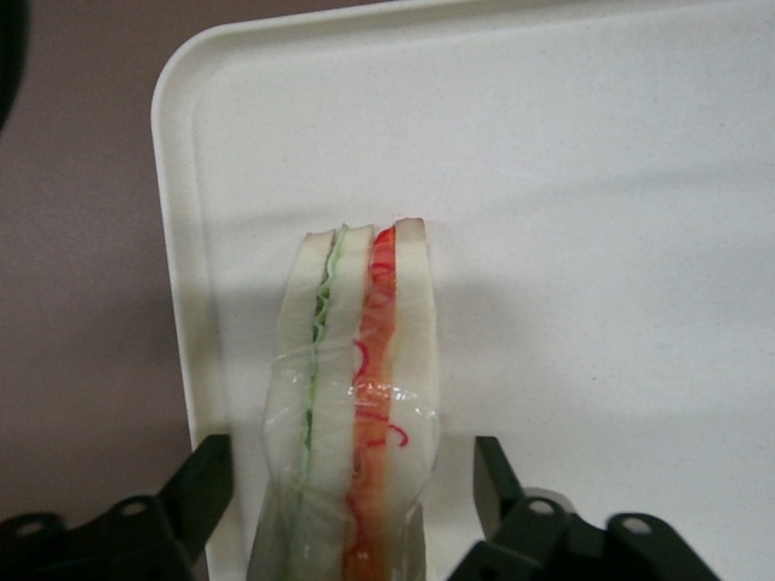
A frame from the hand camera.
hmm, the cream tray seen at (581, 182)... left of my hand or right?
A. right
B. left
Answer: A.
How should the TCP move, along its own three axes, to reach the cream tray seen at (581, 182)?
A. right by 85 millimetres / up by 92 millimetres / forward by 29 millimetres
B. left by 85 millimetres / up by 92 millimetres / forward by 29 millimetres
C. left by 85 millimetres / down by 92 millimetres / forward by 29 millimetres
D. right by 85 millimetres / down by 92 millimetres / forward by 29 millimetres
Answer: A.
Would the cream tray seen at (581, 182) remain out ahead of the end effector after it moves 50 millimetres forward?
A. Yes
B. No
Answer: B.
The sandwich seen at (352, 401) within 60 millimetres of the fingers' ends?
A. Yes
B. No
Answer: A.
